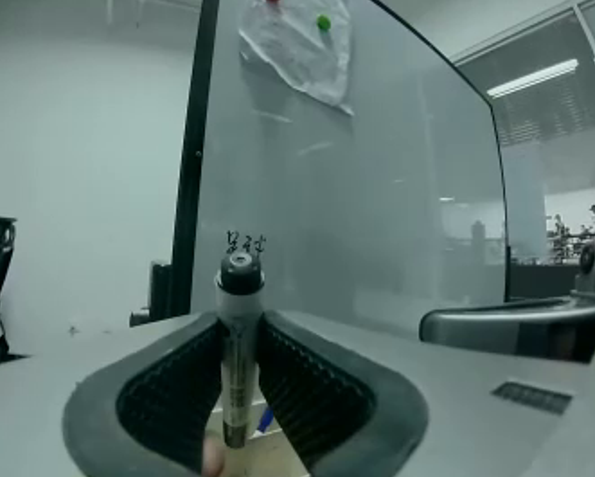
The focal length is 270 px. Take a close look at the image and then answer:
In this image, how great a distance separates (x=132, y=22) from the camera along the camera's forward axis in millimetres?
1586

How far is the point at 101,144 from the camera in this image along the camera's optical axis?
156.4 centimetres

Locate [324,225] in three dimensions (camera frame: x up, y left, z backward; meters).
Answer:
(0.016, -0.036, -0.363)

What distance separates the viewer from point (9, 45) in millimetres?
975

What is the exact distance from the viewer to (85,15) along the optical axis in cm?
131.7

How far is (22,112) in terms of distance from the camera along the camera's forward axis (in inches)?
45.51

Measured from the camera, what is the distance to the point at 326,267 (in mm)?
367

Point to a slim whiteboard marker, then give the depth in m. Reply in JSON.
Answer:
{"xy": [239, 341], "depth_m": 0.104}

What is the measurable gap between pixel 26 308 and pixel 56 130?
1286 mm

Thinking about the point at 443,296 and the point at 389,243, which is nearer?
the point at 389,243

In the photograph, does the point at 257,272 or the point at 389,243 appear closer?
the point at 257,272

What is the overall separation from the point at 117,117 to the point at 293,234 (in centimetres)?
205.8

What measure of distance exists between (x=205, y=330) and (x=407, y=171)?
491 mm

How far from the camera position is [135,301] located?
5.872ft

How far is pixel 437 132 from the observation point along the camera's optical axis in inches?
23.48

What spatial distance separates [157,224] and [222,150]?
186.7cm

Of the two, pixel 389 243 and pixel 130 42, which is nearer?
pixel 389 243

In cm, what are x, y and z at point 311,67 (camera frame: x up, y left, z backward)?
(24.3, -2.9, -34.4)
